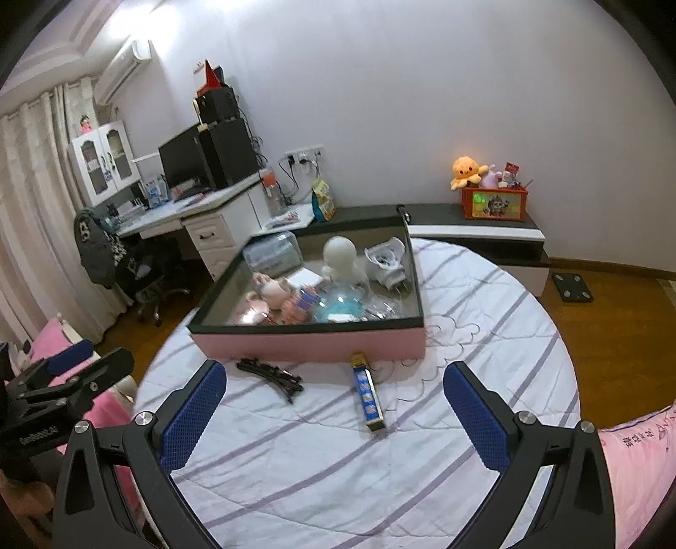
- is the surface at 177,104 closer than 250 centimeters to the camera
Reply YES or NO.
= YES
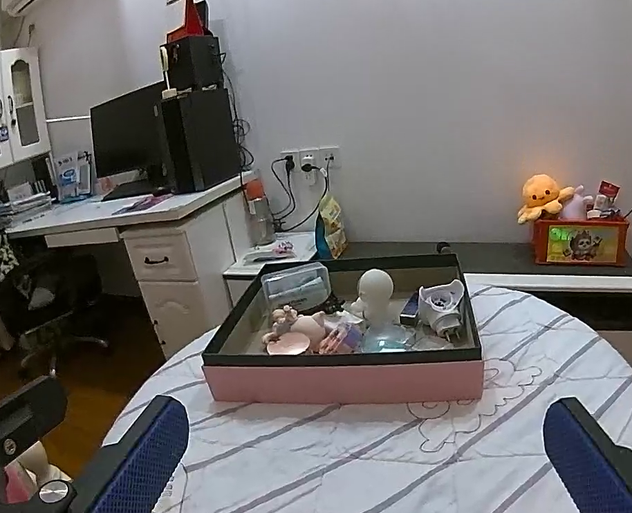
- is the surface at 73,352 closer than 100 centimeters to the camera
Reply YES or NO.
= NO
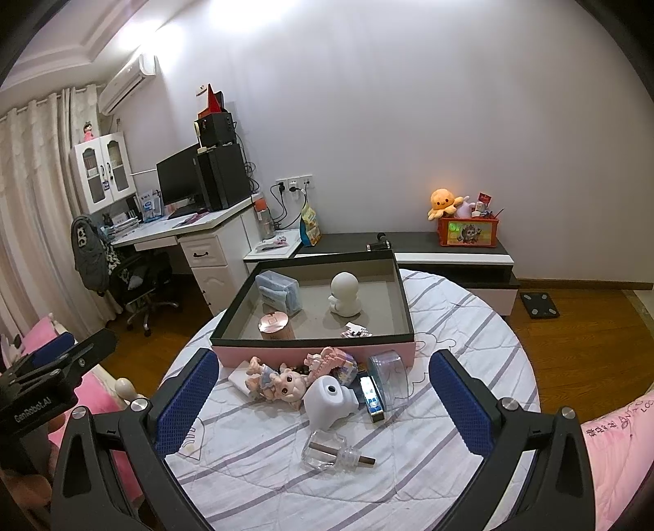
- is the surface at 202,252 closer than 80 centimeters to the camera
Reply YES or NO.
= NO
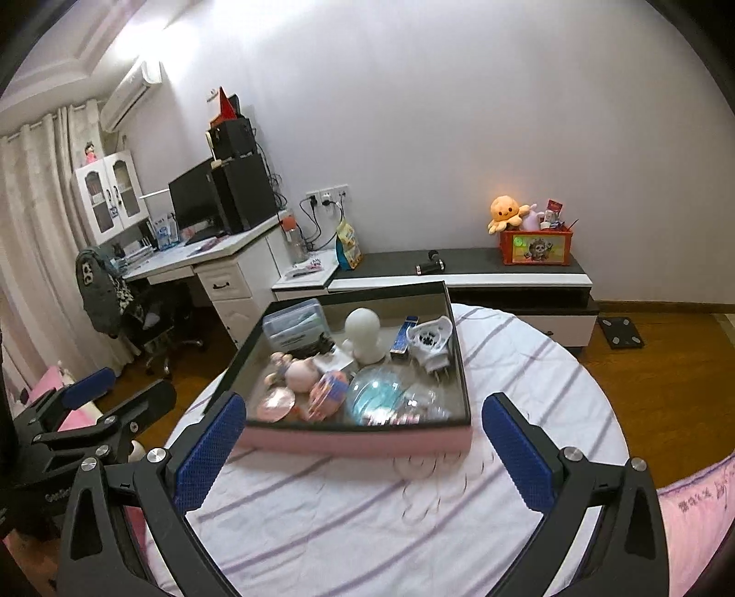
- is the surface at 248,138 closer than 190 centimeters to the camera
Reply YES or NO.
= YES
